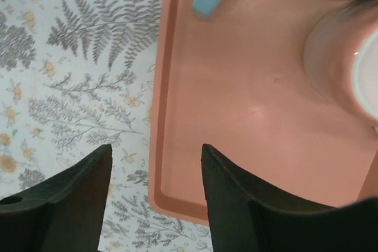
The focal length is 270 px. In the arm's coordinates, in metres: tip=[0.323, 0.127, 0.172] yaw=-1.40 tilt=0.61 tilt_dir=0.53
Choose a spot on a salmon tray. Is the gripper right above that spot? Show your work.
Salmon tray: pixel (248, 119)
Spot straight below the gripper: (190, 93)
Gap right in the picture ≈ 0.061 m
Gap up in the picture ≈ -0.026 m
Picture right, in the arm's axes = (cos(yaw), sin(yaw)) = (cos(-1.40), sin(-1.40)) = (0.170, -0.985)
Picture up, in the arm's axes = (-sin(yaw), cos(yaw)) = (0.985, 0.170)
Move = gap right · picture right + gap up · picture up = 0.061 · (0.170, -0.985) + (-0.026) · (0.985, 0.170) = (-0.015, -0.065) m
Goal = tip + move = (0.323, 0.127) + (-0.015, -0.065) = (0.308, 0.062) m
Length of the move = √((-0.015)² + (-0.065)²) = 0.067 m
Lined up (within 0.02 m)? 0.067 ≥ 0.02, so no
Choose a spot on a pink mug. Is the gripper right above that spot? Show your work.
Pink mug: pixel (341, 60)
Spot straight below the gripper: (190, 93)
Gap right in the picture ≈ 0.104 m
Gap up in the picture ≈ 0.045 m
Picture right, in the arm's axes = (cos(yaw), sin(yaw)) = (cos(-1.40), sin(-1.40)) = (0.170, -0.985)
Picture up, in the arm's axes = (-sin(yaw), cos(yaw)) = (0.985, 0.170)
Move = gap right · picture right + gap up · picture up = 0.104 · (0.170, -0.985) + 0.045 · (0.985, 0.170) = (0.062, -0.095) m
Goal = tip + move = (0.323, 0.127) + (0.062, -0.095) = (0.385, 0.032) m
Length of the move = √(0.062² + (-0.095)²) = 0.113 m
Lined up (within 0.02 m)? 0.113 ≥ 0.02, so no
